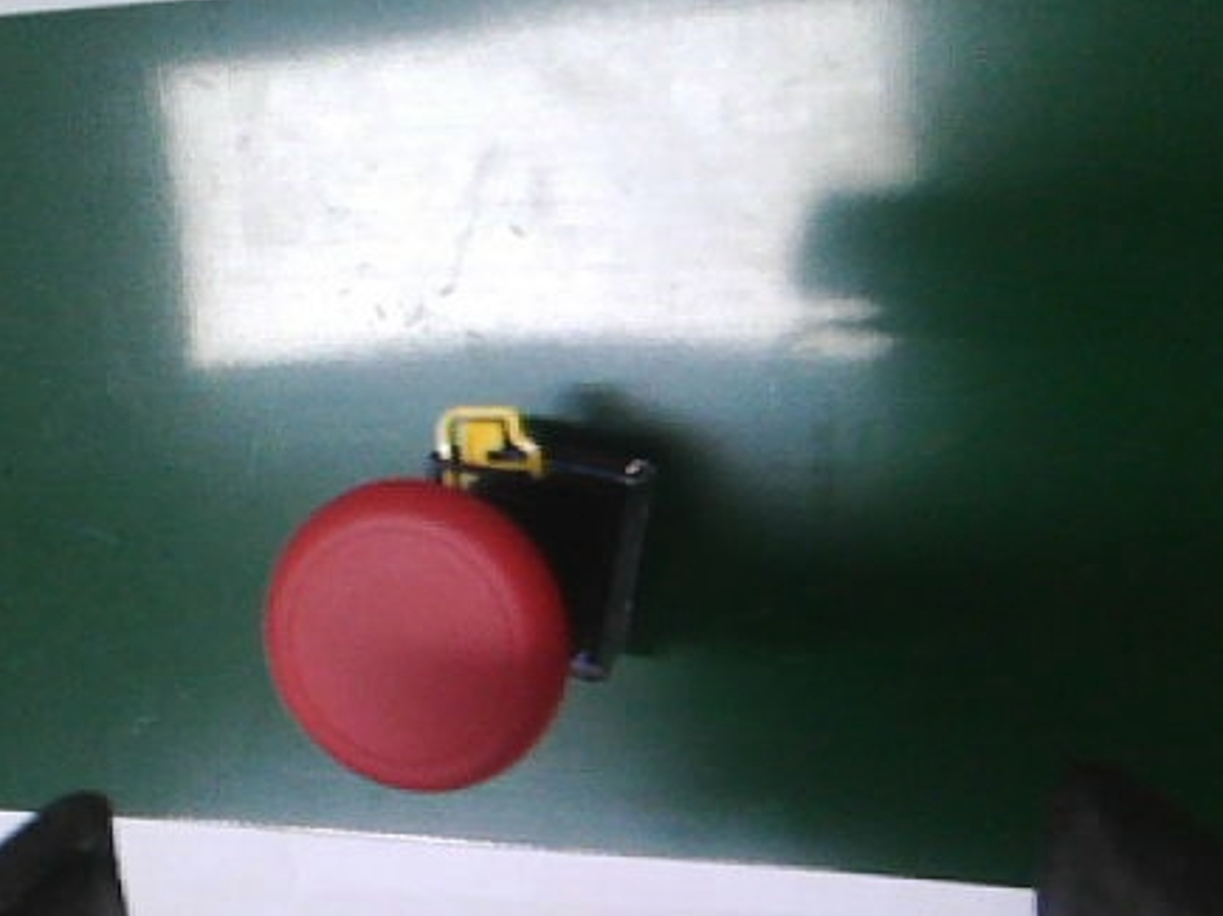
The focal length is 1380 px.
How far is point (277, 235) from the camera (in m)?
0.240
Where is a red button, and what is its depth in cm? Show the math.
Pixel: (415, 610)
Edges: (307, 524), (528, 745)
Size in the image = sqrt((528 - 307)**2 + (745 - 524)**2) = 313 px
Real size ~ 3.9 cm
Distance = focal length * real size / size in the image = 1380 * 3.9 / 313 = 17.2 cm
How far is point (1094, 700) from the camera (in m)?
0.219
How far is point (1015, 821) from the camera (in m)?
0.224
